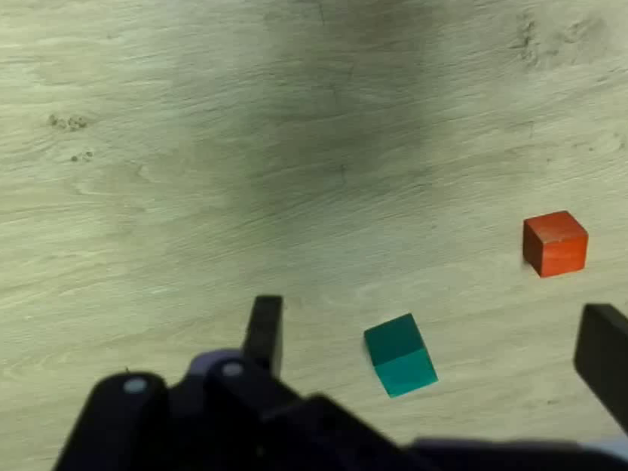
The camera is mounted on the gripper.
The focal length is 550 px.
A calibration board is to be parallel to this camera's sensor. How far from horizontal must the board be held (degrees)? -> 35
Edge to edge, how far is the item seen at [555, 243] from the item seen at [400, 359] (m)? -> 0.12
